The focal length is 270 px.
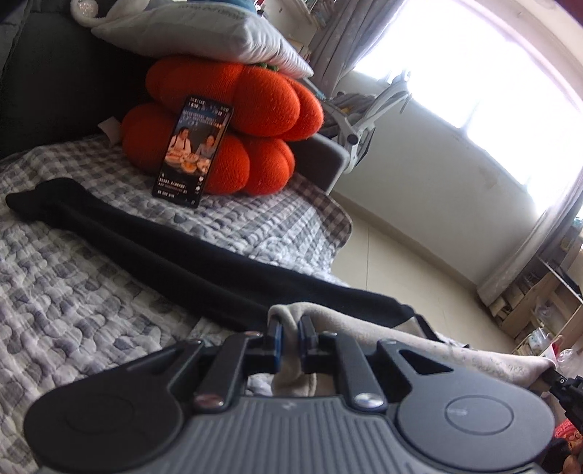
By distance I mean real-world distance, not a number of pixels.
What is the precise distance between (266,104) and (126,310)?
0.35 metres

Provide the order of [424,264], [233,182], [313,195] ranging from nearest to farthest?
[233,182], [313,195], [424,264]

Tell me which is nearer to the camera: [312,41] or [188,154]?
[188,154]

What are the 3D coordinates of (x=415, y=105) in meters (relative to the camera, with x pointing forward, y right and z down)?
(1.753, 1.001, -1.198)

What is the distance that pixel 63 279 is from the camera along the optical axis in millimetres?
187

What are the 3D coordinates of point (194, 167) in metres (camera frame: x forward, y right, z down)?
(0.369, -0.139, -0.131)

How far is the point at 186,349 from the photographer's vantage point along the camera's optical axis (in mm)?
87

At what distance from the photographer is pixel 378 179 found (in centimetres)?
207.9

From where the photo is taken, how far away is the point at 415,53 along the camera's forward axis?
5.210ft

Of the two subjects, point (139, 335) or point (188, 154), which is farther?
point (188, 154)

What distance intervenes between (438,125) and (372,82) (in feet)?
2.05

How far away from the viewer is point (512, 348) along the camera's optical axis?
162.7 centimetres

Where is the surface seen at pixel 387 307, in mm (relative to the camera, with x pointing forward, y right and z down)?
(323, 124, 64)

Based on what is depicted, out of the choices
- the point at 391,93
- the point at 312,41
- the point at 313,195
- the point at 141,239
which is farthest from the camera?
the point at 312,41

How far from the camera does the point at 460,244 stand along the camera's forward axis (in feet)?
6.74

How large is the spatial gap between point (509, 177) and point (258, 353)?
2601 mm

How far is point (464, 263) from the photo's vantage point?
2.10 meters

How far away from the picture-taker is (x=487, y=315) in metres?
1.91

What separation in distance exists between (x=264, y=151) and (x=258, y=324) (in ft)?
1.15

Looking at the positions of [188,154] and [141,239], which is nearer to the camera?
[141,239]

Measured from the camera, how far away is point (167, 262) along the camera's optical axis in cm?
23.7

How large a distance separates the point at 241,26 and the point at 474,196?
2.29 metres

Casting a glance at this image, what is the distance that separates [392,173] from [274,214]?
6.109ft
